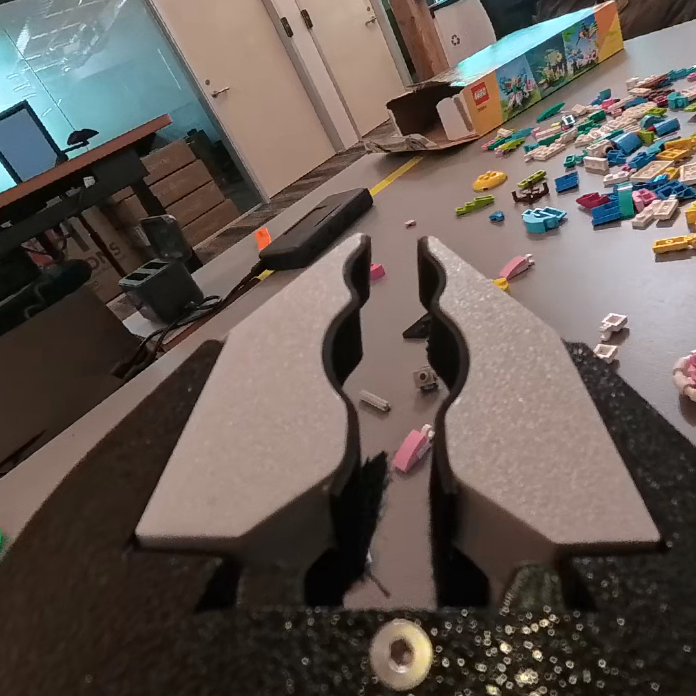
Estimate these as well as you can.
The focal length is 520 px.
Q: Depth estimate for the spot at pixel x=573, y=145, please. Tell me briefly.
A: Around 16.8 inches.
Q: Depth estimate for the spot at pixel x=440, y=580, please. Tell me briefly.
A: Around 6.9 inches.
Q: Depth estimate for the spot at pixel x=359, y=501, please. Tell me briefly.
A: Around 8.7 inches.
